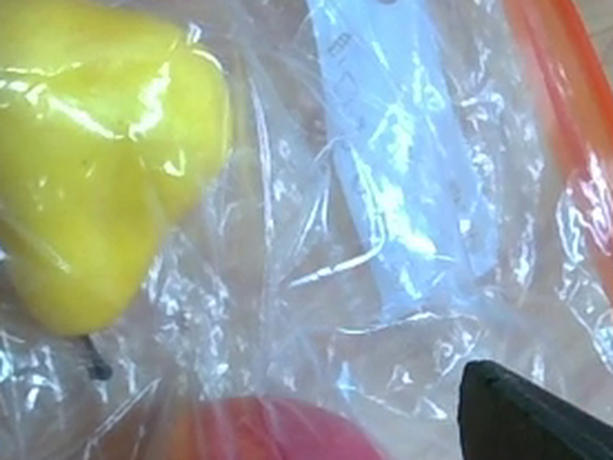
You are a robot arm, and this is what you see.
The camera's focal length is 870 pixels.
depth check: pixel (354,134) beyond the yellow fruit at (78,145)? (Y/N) Y
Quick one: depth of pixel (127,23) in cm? 20.7 centimetres
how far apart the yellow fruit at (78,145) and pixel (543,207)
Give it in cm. 22.6 centimetres
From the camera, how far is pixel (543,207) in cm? 36.6 centimetres
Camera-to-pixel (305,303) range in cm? 29.6 centimetres
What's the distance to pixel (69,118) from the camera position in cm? 19.2 centimetres
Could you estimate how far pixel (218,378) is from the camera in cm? 27.4 centimetres
